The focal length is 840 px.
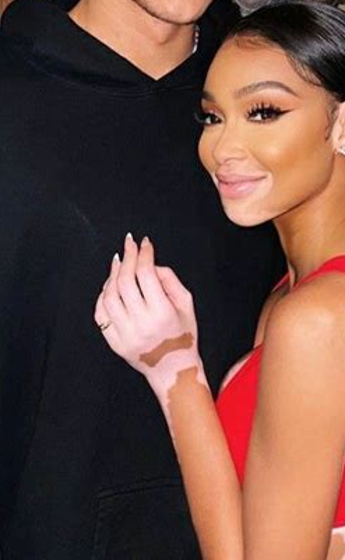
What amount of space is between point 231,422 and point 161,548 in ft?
0.66

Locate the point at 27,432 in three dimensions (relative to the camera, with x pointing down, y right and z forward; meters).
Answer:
(0.18, -0.17, 1.00)

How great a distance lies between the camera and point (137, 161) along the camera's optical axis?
991 mm

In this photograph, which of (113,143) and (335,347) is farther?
(113,143)

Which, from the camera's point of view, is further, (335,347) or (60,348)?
(60,348)

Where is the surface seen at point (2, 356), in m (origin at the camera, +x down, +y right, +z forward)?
(0.09, -0.19, 0.98)

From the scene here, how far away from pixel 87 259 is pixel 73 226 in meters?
0.04

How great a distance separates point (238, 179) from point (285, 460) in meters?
0.30

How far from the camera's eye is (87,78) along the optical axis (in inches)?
38.7

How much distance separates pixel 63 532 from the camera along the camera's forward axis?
1005 mm

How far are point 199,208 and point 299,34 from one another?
0.26 meters

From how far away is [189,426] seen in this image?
90cm

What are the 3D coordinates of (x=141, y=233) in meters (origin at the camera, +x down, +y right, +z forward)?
(-0.05, -0.04, 0.99)

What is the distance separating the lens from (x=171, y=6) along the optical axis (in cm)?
96

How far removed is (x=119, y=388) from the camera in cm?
100

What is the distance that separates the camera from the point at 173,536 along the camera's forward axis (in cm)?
105

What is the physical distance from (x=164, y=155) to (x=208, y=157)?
0.33 ft

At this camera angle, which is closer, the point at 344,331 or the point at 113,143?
the point at 344,331

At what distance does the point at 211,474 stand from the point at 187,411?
68 mm

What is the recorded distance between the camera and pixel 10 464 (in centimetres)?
103

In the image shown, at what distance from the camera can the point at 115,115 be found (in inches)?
38.9
